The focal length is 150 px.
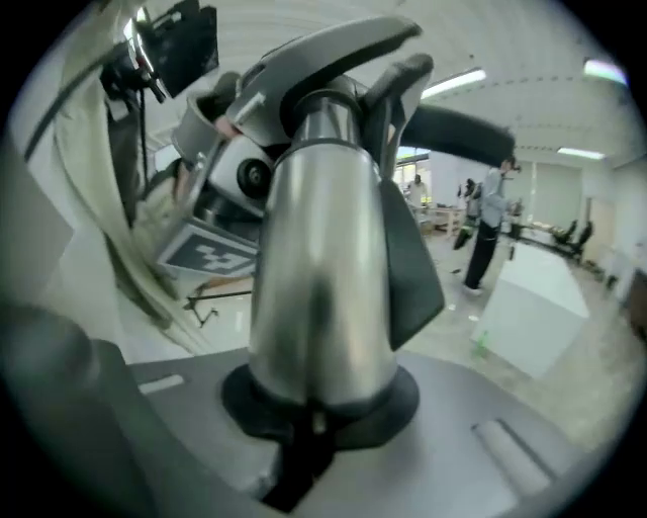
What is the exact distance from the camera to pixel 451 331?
99.8cm

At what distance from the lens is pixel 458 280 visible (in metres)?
1.637

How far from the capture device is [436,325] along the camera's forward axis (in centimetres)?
109.8

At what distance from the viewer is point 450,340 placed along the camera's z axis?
0.923 m

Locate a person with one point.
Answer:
(489,228)

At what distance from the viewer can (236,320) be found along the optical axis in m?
1.384

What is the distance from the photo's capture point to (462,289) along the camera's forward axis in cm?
146.0

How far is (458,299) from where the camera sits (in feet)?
4.324

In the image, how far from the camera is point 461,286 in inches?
59.59

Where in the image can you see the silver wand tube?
[324, 263]
